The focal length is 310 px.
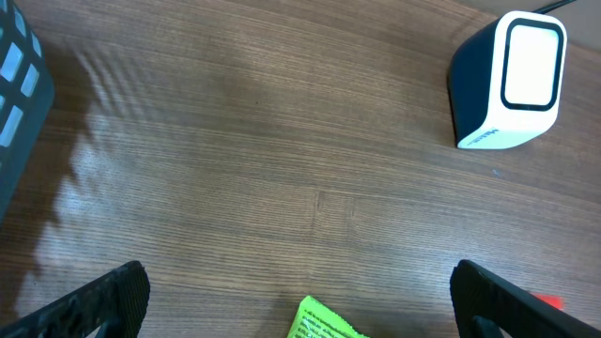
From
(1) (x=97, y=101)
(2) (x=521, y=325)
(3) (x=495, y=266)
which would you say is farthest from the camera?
(3) (x=495, y=266)

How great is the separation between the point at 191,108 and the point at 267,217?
123 mm

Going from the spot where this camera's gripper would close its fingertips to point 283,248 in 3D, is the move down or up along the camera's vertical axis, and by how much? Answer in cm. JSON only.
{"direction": "down", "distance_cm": 3.7}

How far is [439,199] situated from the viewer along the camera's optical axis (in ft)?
1.07

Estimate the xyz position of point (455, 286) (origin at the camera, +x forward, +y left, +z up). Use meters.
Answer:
(0.094, -0.048, -0.036)

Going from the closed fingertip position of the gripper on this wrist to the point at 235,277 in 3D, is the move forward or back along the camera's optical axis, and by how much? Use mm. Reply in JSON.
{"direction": "forward", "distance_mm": 165}

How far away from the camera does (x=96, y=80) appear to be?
267 mm

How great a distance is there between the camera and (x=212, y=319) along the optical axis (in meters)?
0.25

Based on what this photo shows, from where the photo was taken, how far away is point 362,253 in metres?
0.29

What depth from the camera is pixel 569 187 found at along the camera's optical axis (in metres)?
0.38

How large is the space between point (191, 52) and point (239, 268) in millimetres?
208

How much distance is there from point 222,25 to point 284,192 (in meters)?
0.18

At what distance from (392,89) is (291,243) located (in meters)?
0.20

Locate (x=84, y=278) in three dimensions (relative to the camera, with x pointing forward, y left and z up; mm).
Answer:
(233, 167, -84)

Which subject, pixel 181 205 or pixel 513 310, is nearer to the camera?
pixel 513 310

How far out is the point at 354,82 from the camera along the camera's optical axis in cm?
33.3

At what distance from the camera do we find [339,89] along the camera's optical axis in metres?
0.33

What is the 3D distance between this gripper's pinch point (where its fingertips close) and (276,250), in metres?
0.18

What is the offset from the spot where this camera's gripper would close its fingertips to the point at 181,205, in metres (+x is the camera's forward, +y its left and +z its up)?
(0.167, 0.102, 0.003)

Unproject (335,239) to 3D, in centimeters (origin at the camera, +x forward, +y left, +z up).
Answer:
(28.9, -3.2, -6.6)

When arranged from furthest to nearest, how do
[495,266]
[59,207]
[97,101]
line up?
[495,266]
[97,101]
[59,207]

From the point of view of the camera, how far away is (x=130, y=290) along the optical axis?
86 mm

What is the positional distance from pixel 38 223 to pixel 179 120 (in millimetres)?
134

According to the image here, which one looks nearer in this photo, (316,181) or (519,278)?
(316,181)

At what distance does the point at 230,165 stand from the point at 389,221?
0.17m

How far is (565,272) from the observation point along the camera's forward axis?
34.9 centimetres

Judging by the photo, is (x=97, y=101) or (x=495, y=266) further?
(x=495, y=266)
